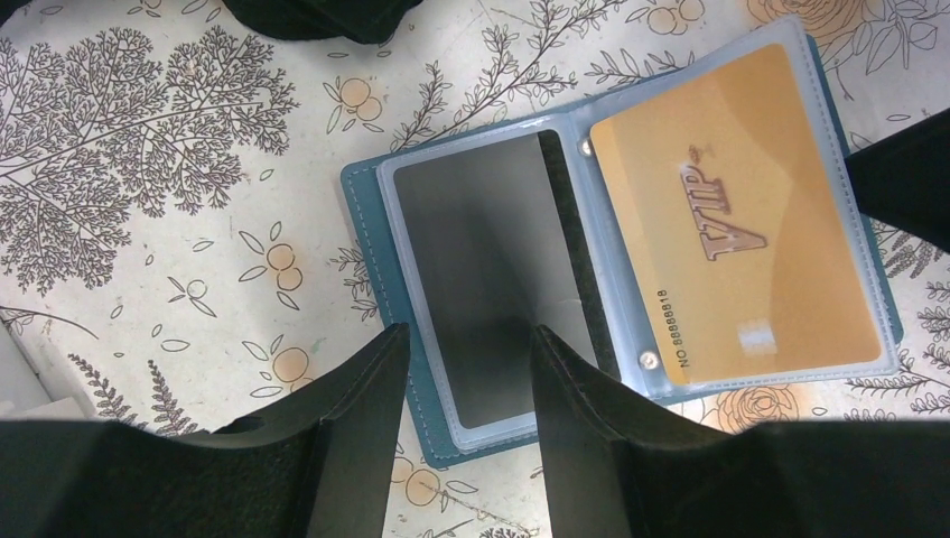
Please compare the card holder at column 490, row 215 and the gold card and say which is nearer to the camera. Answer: gold card
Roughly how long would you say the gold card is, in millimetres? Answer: 84
